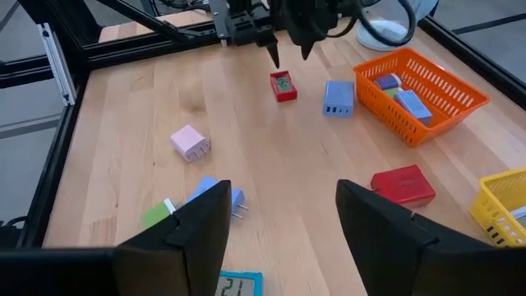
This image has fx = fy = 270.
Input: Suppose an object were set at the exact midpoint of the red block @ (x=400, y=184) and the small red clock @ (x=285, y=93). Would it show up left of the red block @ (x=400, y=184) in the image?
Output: Yes
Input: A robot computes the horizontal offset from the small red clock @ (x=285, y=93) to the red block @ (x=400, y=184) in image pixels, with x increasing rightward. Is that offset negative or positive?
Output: Positive
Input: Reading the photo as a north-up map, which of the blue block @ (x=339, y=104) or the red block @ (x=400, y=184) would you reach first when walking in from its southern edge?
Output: The red block
